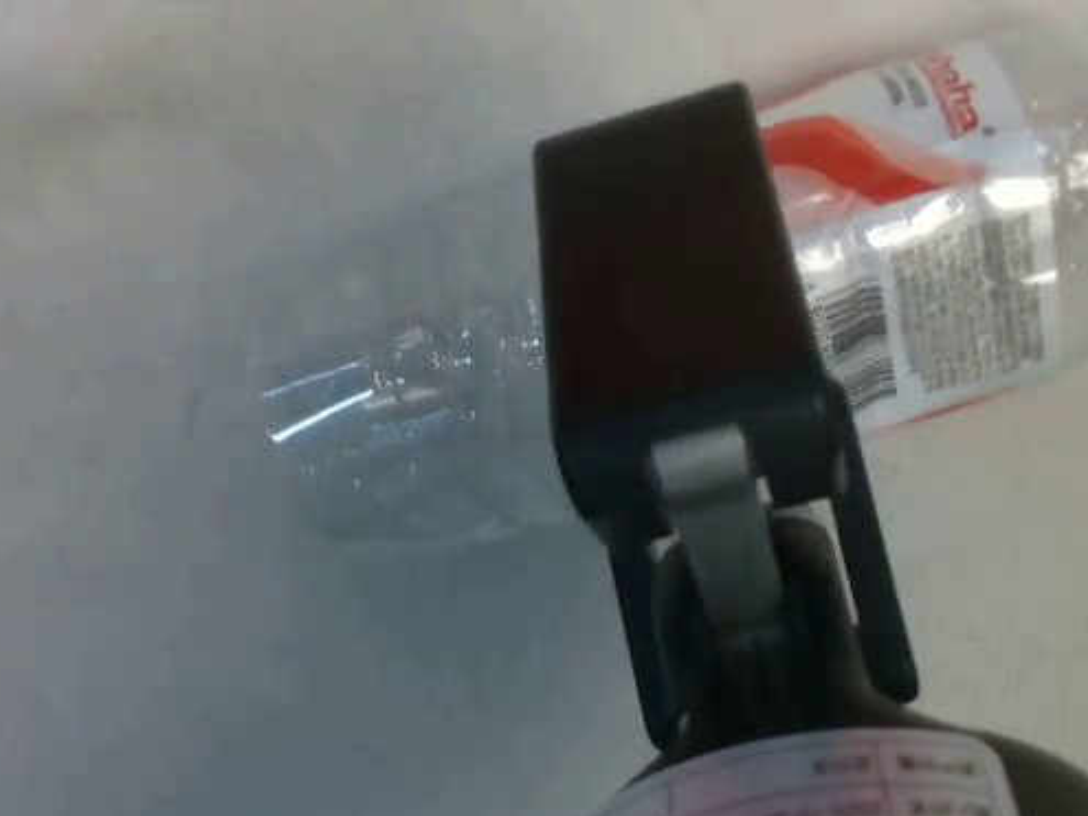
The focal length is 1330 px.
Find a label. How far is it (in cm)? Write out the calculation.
Pixel: (906, 163)
Endpoints: (880, 66), (971, 399)
Size in pixels = sqrt((971 - 880)^2 + (399 - 66)^2) = 345 px
True size: about 6.5 cm
Depth = focal length * true size / size in pixels = 1330 * 6.5 / 345 = 25.1 cm
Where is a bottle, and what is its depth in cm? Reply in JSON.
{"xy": [1005, 199], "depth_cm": 23.8}
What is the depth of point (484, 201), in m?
0.294
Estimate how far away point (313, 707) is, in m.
0.395
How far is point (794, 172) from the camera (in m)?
0.246
